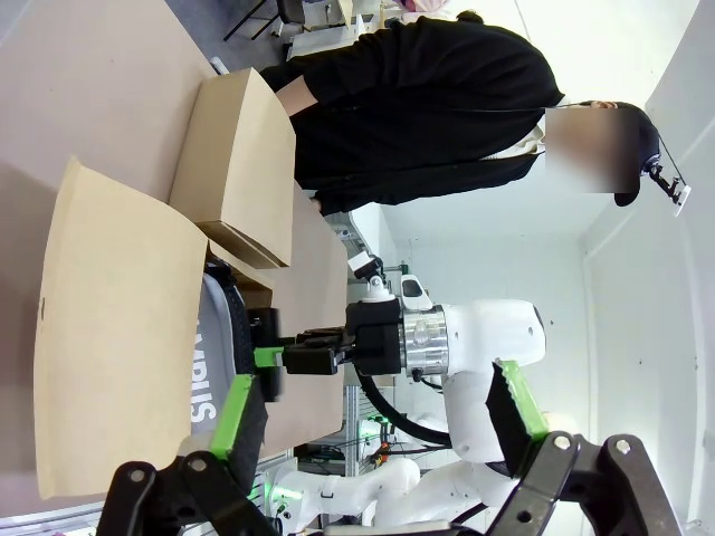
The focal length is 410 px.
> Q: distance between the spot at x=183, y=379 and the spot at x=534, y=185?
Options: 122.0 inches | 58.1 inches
122.0 inches
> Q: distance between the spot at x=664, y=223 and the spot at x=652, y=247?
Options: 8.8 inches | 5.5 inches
8.8 inches
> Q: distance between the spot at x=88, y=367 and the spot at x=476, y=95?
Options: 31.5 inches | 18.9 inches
31.5 inches
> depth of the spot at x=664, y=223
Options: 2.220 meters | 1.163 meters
2.220 meters
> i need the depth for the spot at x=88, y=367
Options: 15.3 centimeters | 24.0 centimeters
24.0 centimeters
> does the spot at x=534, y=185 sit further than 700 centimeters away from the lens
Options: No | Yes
No
